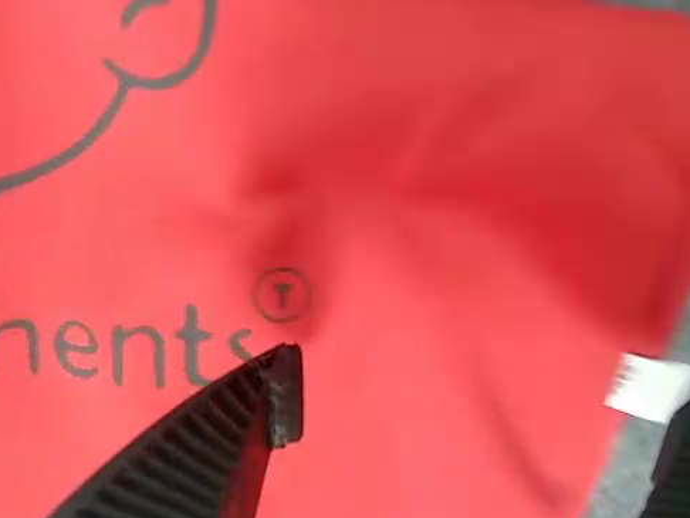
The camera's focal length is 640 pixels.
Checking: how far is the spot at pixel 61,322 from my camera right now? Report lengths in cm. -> 14.5
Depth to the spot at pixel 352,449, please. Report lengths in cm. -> 14.8
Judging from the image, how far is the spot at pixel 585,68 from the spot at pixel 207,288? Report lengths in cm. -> 9.0
